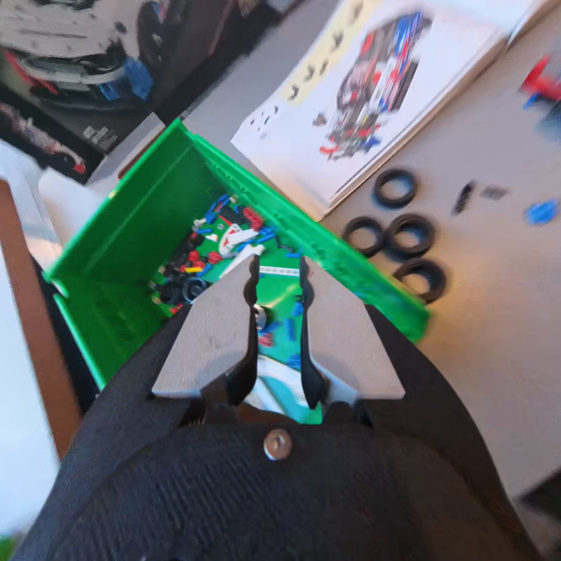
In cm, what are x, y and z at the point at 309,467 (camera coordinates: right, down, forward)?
(0.6, 3.7, 4.6)

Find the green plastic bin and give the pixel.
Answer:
[127,242]

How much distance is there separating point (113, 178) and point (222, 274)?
0.291 meters

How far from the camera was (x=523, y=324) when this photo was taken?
201 mm

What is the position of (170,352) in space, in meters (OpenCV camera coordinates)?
(-0.035, 0.023, 0.074)

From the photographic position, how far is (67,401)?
0.265m

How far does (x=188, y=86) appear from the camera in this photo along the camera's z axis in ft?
1.303

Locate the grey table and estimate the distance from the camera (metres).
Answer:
[485,303], 0.212 metres

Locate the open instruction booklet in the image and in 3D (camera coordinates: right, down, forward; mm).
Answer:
(364,91), at (99, -224, 278)

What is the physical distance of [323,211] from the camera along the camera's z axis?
0.886ft

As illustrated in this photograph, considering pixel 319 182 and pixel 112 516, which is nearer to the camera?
pixel 112 516

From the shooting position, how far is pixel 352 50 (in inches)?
11.43

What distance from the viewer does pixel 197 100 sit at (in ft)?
1.265

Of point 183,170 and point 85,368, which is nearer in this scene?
point 183,170

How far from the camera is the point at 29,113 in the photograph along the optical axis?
0.325 metres

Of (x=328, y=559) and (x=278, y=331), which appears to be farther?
(x=278, y=331)

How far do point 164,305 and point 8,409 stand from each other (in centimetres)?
19.3

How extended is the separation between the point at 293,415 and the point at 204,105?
17.96 inches

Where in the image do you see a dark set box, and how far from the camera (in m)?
(76, 76), 0.327 m

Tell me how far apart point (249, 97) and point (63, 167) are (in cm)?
32.1

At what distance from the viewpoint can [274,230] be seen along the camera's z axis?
27.3 cm
